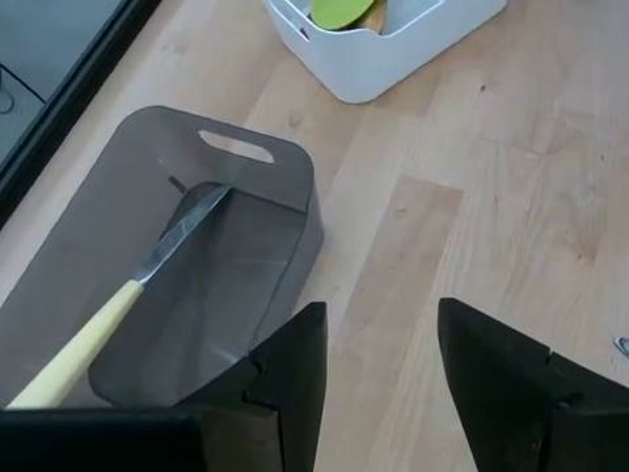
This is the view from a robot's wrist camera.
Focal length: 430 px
the spot at [223, 231] depth from viewpoint: 12.8 inches
the spot at [494, 198] z-depth: 11.5 inches
the spot at [282, 429] observed depth: 2.4 inches
more remote of the spot at [51, 66] and the spot at [159, 22]: The spot at [51, 66]
the spot at [361, 114] depth estimate: 13.5 inches
camera-to-spot at [513, 134] distance: 12.1 inches
